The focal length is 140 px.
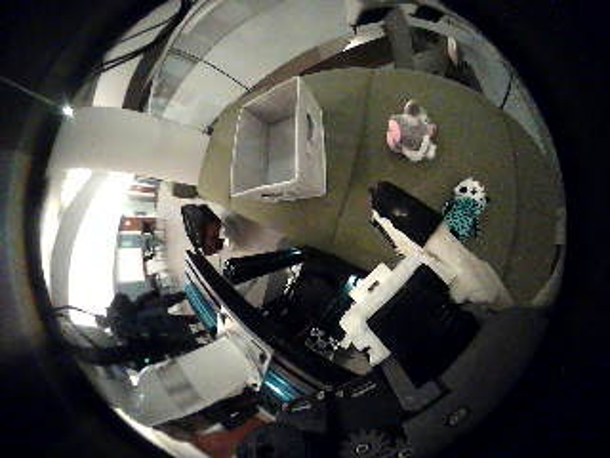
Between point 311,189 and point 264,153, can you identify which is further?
point 264,153

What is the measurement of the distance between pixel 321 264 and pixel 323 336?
351mm

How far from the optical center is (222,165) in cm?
77.4

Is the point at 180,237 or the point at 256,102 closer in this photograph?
the point at 256,102

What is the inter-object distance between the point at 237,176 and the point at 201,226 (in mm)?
931

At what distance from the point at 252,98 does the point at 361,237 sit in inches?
38.24

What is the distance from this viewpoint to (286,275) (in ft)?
2.050

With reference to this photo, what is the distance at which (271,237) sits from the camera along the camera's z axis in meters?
1.146

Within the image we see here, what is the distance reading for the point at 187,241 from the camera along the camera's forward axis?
7.343 feet

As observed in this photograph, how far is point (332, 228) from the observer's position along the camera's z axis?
0.424 meters

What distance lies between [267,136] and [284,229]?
15.44 inches

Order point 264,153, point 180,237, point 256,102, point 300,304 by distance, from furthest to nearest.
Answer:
point 180,237 > point 300,304 > point 264,153 > point 256,102

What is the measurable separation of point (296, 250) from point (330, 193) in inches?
9.30

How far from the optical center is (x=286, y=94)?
0.354m

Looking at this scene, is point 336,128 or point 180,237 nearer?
point 336,128

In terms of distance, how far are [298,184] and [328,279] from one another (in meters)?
0.386

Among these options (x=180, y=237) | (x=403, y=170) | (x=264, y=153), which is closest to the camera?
(x=403, y=170)

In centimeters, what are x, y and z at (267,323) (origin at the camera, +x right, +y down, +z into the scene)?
(-6.3, 18.2, 22.8)

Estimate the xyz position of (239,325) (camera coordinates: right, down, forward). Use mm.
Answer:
(-113, 181, 212)

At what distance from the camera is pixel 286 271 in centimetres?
62.5

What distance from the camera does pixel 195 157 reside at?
1.113 meters

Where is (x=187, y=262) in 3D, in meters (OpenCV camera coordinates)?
(-0.338, 0.111, 0.346)

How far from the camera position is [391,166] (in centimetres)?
33.0
